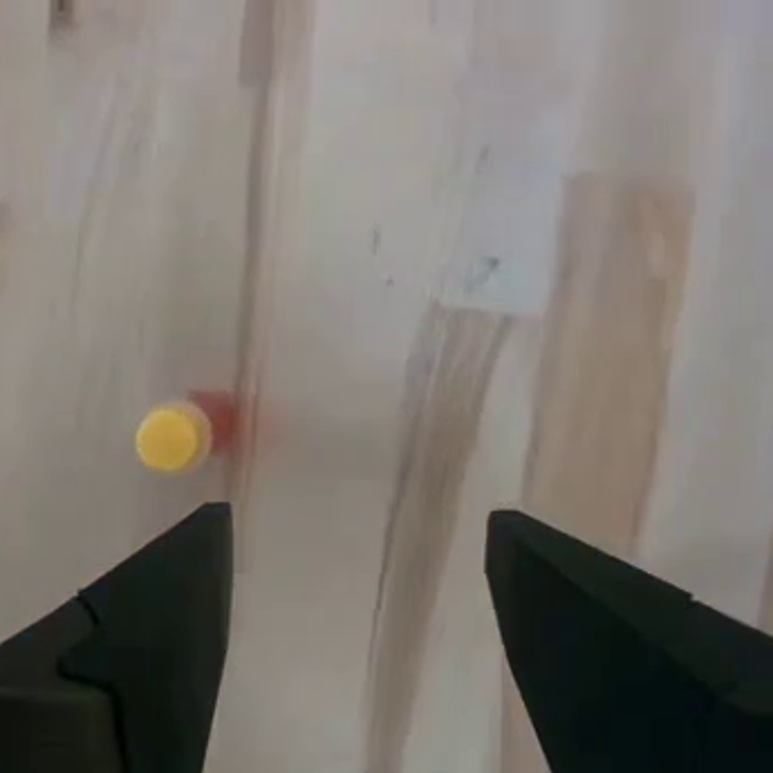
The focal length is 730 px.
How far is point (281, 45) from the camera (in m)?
0.236
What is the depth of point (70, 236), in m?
0.243
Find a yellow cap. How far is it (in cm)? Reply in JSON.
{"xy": [171, 438], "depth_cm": 18.4}
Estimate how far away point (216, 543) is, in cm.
9.4
